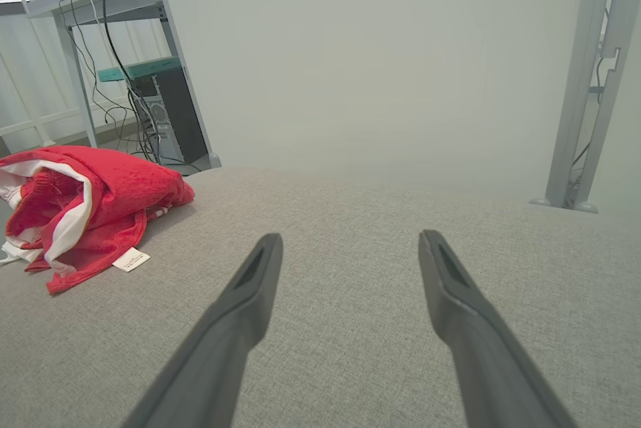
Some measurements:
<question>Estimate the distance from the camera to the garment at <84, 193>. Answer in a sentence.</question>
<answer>The garment at <84, 193> sits 0.33 m from the camera.</answer>
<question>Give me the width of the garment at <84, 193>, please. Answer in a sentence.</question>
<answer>The estimated width of the garment at <84, 193> is 0.14 m.</answer>
